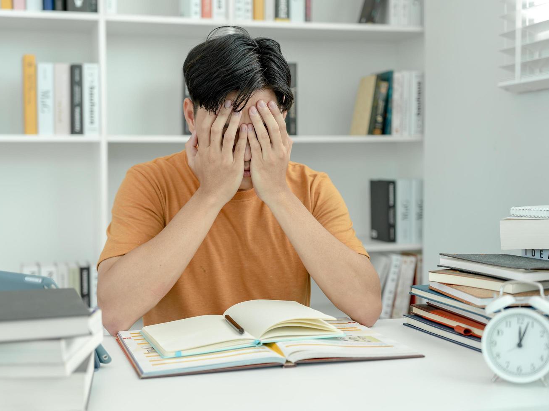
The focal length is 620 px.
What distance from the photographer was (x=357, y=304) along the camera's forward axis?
118 centimetres

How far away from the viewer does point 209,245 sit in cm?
137

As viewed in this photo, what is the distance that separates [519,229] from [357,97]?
1.47 metres

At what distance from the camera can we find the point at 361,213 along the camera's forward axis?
8.33 feet

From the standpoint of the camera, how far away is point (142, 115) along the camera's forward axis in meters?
2.30

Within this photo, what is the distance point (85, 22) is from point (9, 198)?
675mm

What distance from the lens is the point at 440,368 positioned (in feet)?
2.71

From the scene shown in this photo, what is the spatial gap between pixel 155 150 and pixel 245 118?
115cm

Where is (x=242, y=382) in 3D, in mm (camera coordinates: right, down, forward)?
(-40, 219, 768)

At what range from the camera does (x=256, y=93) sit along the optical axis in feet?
4.03

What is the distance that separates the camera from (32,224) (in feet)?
7.32

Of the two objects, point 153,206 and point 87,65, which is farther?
point 87,65

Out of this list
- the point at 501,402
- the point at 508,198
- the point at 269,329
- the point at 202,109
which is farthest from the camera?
the point at 508,198

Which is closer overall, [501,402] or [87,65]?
[501,402]

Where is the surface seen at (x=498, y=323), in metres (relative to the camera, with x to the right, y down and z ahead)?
(0.28, 0.15, 0.77)

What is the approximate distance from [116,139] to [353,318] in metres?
1.18

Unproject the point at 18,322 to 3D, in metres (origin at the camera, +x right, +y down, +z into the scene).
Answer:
(-0.26, 0.12, 0.63)

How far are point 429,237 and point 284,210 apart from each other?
116 centimetres

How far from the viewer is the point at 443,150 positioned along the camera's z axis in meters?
2.15

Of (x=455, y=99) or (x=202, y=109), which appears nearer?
(x=202, y=109)

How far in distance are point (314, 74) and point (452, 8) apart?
597 mm

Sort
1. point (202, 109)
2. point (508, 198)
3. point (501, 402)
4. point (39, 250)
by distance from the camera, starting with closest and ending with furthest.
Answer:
point (501, 402), point (202, 109), point (508, 198), point (39, 250)

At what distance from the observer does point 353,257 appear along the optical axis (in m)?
1.24
